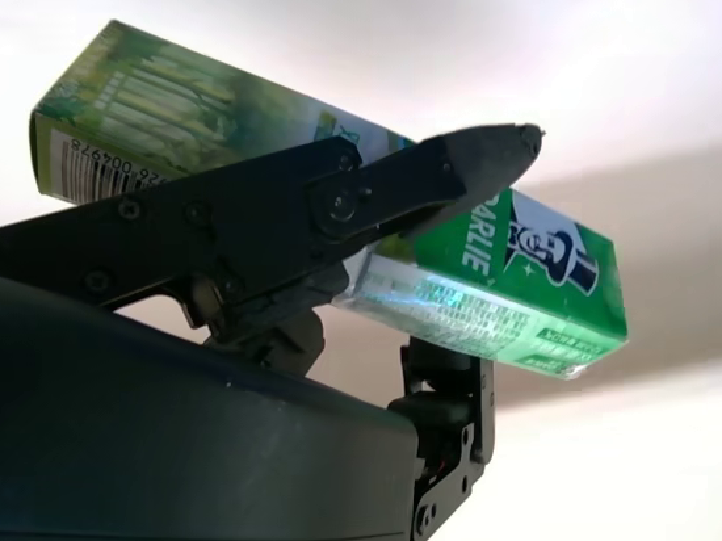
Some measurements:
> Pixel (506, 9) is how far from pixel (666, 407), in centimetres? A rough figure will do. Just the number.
37
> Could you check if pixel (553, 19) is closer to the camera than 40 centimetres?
Yep.
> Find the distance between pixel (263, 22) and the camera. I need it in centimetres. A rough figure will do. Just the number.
28
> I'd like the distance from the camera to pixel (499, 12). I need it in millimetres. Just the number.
271
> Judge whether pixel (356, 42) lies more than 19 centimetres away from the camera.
Yep.
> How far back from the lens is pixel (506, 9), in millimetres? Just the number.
269
